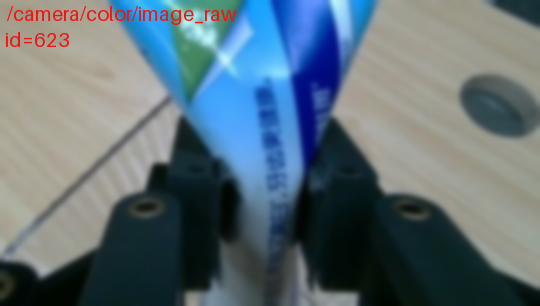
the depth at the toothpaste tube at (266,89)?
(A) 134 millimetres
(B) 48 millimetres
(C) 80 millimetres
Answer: (C)
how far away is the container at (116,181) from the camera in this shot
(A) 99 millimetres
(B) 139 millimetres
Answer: (B)
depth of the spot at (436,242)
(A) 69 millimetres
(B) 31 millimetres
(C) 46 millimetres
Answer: (A)
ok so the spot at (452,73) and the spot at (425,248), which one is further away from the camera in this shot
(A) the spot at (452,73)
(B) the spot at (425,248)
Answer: (A)
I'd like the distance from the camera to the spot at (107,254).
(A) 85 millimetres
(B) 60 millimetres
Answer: (B)
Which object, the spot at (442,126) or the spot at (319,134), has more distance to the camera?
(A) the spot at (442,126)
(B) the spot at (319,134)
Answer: (A)
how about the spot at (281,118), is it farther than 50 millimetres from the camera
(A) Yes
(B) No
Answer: (A)
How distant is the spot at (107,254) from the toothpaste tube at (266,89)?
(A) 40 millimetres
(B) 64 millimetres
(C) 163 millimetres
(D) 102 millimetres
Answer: (A)
